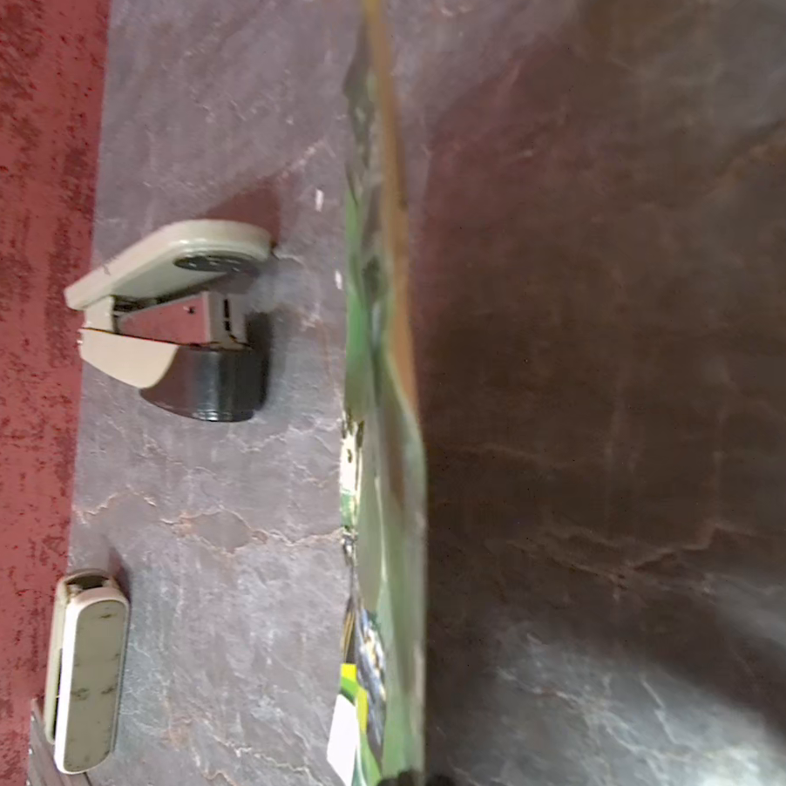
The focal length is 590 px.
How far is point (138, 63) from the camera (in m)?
0.31
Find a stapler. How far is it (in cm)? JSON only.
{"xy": [164, 335], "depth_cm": 23.4}
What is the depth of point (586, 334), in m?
0.13
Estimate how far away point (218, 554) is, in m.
0.25
